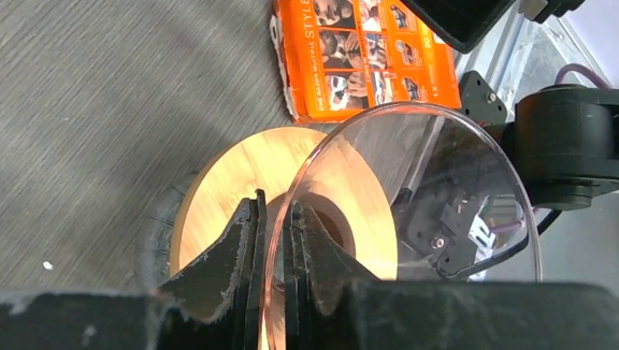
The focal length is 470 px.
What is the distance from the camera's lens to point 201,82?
1.012 feet

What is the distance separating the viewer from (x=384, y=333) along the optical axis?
0.109 ft

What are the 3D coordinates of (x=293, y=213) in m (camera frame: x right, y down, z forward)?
(-0.004, 0.010, 0.128)

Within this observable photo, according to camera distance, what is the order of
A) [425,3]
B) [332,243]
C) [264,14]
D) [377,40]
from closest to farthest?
[332,243] < [425,3] < [264,14] < [377,40]

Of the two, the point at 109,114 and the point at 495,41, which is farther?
the point at 495,41

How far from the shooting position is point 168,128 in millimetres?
293

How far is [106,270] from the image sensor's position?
0.264 metres

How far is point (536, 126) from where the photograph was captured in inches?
13.50

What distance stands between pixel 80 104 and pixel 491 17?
224 mm

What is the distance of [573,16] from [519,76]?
145 millimetres

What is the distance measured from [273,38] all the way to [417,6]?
0.642 ft

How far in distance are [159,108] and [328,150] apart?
176 millimetres

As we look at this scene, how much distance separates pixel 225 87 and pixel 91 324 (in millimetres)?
299

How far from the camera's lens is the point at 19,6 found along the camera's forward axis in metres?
0.247

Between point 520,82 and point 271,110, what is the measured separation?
0.339m

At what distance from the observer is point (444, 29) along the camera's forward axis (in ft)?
0.521

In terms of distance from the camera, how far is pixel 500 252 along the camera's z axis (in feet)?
0.595

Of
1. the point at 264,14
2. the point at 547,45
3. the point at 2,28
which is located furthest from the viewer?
the point at 547,45

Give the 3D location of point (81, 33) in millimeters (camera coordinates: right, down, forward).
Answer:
(-136, -84, 265)

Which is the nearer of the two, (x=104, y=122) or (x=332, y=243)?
(x=332, y=243)

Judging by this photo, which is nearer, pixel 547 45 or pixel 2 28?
pixel 2 28

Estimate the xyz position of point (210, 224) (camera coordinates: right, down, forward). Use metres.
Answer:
(-0.041, 0.020, 0.189)

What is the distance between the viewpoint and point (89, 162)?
0.263m
